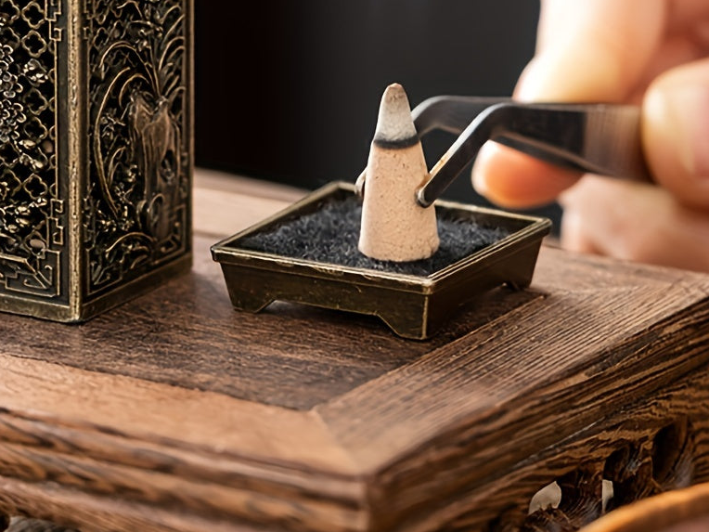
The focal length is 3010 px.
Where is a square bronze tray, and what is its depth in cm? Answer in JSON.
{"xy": [372, 284], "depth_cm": 42.7}
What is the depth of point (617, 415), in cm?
43.2
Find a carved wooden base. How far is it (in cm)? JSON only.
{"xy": [213, 457], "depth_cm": 39.4}
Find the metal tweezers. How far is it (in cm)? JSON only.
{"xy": [533, 136], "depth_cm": 47.6}
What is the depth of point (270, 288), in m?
0.436
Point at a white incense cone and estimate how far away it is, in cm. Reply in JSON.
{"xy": [394, 188], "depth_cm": 43.1}
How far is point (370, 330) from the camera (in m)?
0.433
